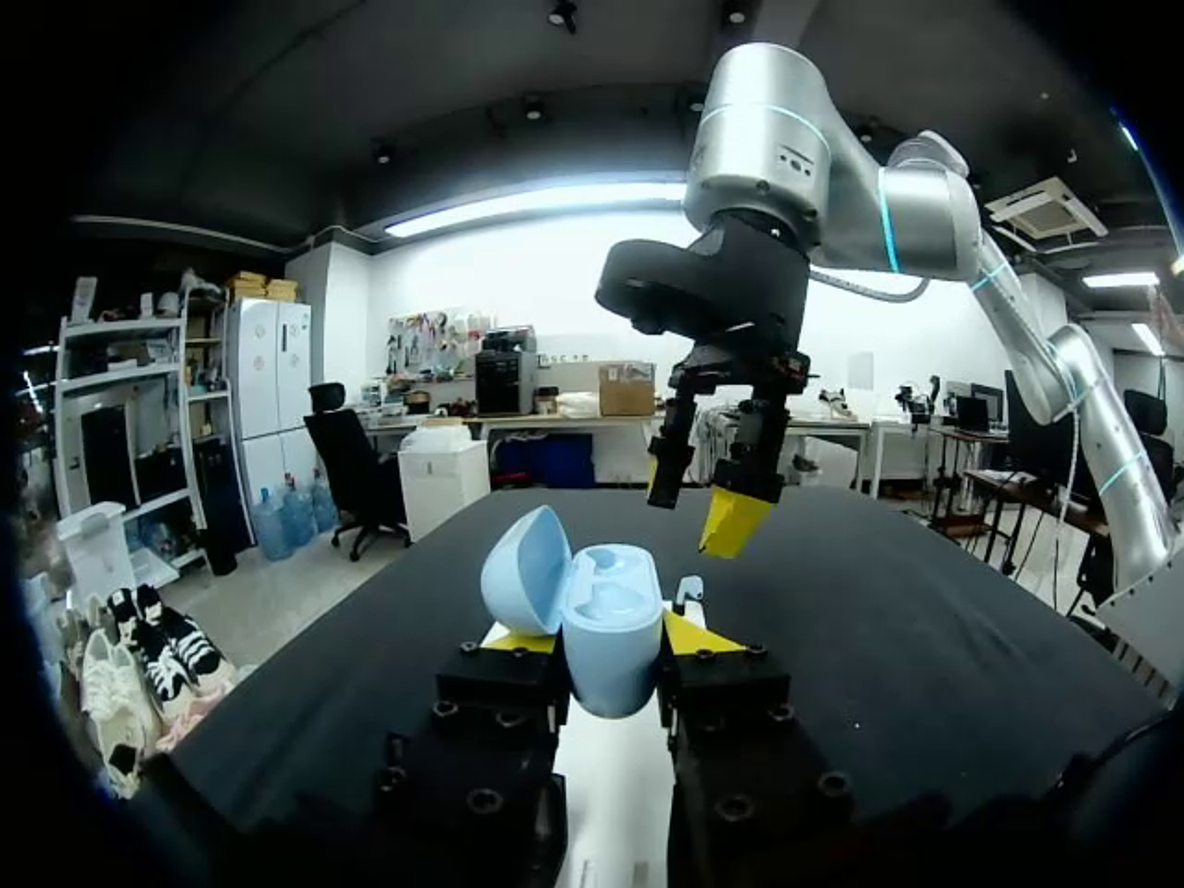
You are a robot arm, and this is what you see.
(1) Would you mind estimating how wide the box at pixel (626, 380) is in meters?
Solution: 0.34
(2) How much distance separates the camera from the box at pixel (626, 380) in meters?
Solution: 2.41
